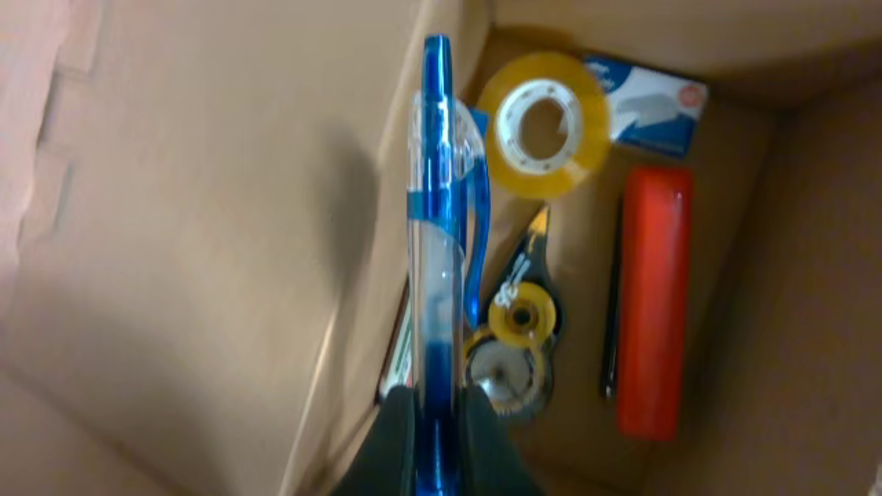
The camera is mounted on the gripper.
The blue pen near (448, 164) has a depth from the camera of 0.08 m.
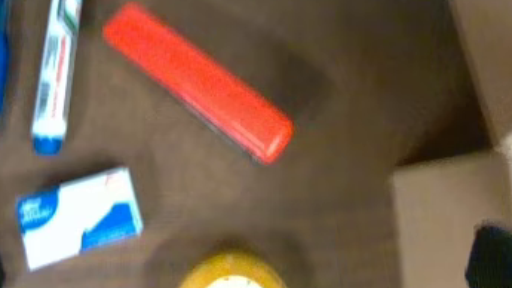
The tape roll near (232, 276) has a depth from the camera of 0.22 m.
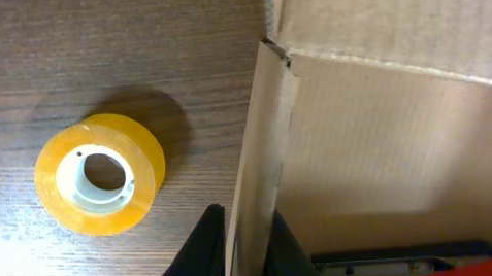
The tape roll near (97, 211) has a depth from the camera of 0.16 m.
